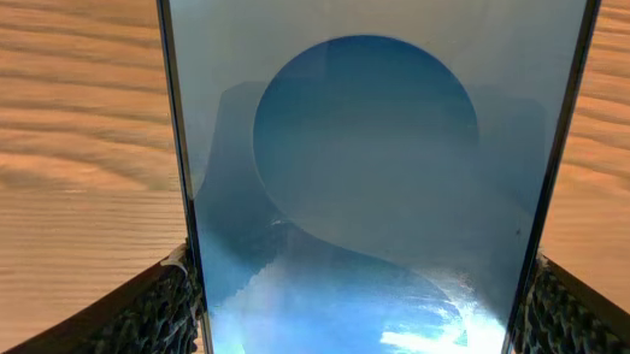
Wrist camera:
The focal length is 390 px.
need to line up on the phone, how much each way
You point straight at the phone after moving 0.3 centimeters right and 5.7 centimeters up.
